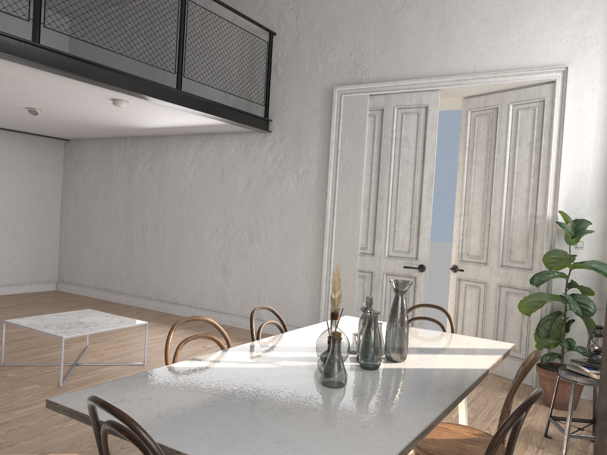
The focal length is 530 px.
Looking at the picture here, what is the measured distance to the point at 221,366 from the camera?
2.25 metres

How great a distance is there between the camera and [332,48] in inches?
235

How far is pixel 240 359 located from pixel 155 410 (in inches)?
27.4

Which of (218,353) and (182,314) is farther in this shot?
(182,314)

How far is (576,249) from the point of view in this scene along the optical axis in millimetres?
4668

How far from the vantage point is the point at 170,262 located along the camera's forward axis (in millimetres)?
7304

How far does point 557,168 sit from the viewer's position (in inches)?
187

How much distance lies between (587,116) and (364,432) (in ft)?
13.5

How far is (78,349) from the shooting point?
518cm

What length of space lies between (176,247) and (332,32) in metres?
3.48

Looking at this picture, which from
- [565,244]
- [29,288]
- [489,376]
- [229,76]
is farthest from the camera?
[29,288]

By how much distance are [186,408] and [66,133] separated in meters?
7.07

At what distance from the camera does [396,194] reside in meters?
5.60

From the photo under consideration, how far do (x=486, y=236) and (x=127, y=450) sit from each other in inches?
152

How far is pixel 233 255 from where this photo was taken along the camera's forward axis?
22.0 feet

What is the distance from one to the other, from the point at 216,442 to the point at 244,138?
546 centimetres

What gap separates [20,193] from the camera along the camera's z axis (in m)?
8.04

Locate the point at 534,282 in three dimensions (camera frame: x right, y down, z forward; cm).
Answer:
(192, 42, 436)

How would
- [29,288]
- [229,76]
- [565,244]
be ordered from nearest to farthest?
[565,244] → [229,76] → [29,288]

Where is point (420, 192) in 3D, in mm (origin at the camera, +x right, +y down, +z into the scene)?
(1216, -407, 5460)

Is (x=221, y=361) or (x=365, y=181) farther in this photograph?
(x=365, y=181)

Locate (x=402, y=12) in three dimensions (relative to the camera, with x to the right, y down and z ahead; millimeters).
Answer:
(1041, -2314, 5545)

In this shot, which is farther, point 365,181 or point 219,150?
point 219,150
